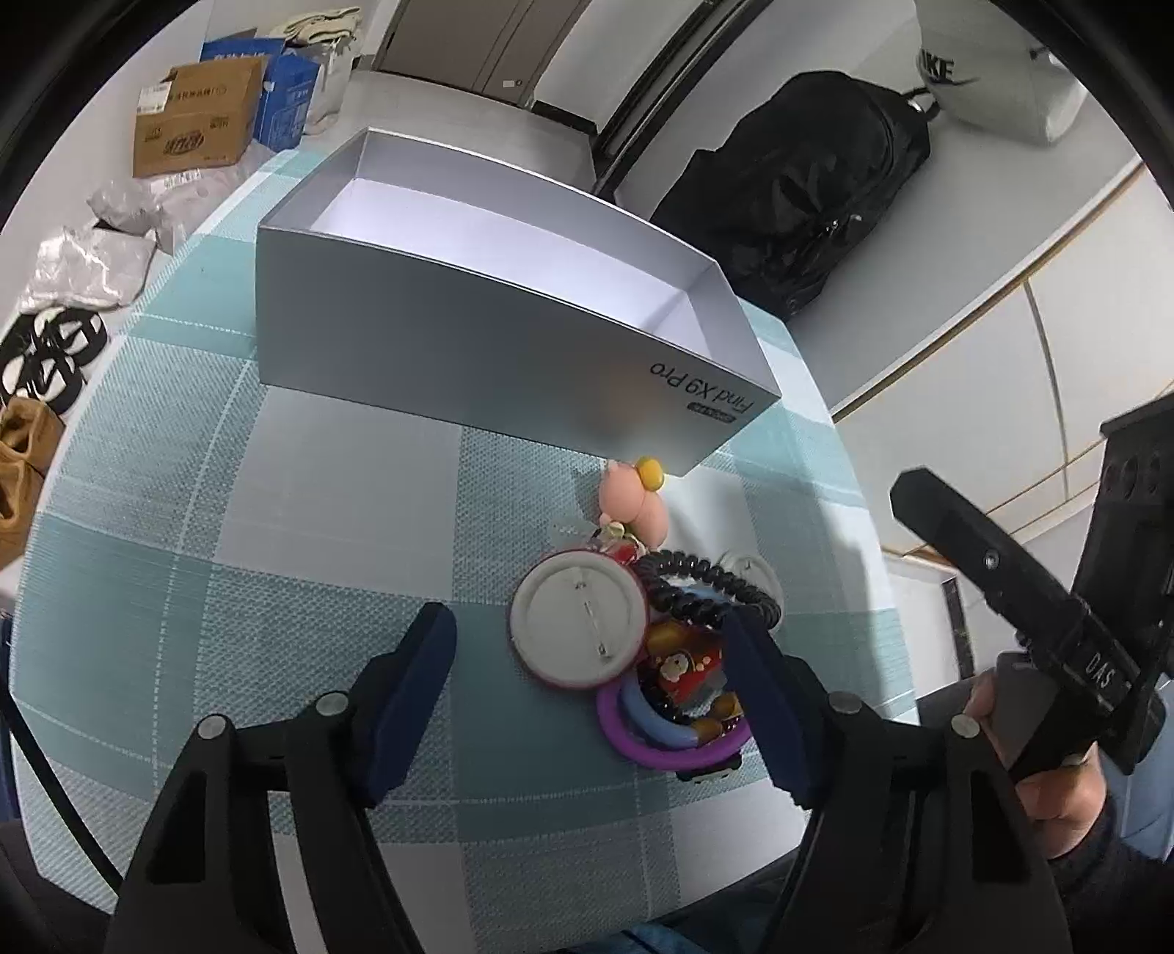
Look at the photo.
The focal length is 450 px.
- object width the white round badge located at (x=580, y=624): 3.9 cm.
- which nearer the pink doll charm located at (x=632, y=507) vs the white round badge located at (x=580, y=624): The white round badge.
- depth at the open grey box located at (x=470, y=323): 11.6 cm.
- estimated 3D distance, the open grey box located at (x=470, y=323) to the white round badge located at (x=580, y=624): 9.1 cm.
